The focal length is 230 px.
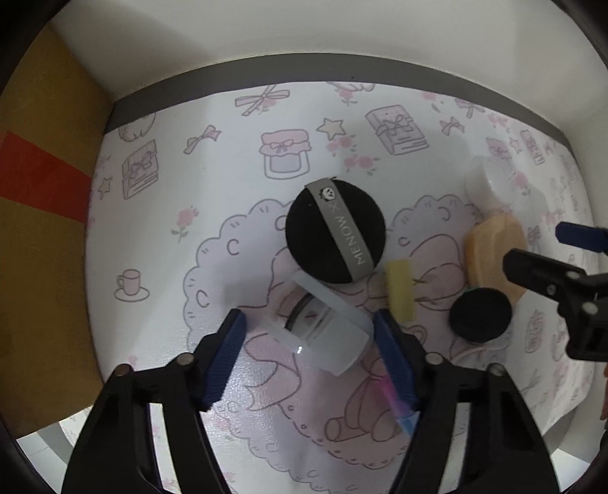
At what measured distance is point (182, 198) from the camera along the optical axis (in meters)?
0.123

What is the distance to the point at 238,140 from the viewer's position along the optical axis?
0.422 feet

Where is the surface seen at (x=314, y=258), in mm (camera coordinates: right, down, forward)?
(2, 4, 108)

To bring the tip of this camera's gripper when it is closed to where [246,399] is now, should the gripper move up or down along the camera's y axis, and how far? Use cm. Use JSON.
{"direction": "down", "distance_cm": 4.9}

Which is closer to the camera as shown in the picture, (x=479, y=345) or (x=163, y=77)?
(x=479, y=345)

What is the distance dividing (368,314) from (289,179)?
0.278 ft

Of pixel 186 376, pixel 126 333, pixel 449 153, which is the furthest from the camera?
pixel 449 153

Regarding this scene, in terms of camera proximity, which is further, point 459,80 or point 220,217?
point 459,80

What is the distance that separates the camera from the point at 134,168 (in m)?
0.126

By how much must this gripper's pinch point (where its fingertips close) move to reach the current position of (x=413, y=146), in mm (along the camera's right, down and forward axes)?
(67, -103, 0)

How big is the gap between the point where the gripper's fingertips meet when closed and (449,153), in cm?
14.2

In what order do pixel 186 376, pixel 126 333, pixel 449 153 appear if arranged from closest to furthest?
1. pixel 186 376
2. pixel 126 333
3. pixel 449 153

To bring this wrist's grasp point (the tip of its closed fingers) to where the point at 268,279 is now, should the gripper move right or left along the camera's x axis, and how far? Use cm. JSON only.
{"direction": "left", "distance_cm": 2.1}

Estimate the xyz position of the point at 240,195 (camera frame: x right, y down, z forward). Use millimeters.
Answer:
(-39, -31, 124)

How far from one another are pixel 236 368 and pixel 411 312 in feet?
0.321

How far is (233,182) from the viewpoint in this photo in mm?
125

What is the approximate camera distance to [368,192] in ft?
0.412

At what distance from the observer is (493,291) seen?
0.092 meters

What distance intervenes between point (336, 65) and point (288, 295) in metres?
0.172

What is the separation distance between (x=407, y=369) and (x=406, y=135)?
5.41 inches

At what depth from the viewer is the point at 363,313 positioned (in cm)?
10.9

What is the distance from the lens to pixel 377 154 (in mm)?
129

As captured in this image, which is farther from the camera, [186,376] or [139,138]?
[139,138]

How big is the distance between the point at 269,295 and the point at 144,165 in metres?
0.127

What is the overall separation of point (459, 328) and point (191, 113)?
22.4 centimetres

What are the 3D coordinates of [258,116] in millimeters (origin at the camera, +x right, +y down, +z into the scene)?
(-33, -88, 131)

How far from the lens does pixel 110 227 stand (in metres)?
0.120
